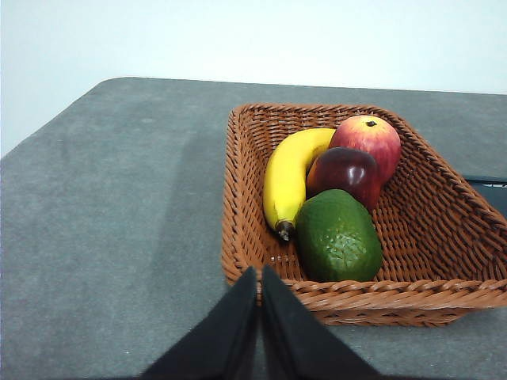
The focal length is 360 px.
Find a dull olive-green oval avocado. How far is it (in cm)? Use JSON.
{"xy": [338, 245], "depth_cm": 23.8}
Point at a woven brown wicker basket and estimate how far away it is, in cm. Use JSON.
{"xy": [442, 237], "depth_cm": 28.7}
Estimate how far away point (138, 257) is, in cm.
29.1
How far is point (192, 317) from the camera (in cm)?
24.5
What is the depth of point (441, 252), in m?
0.283
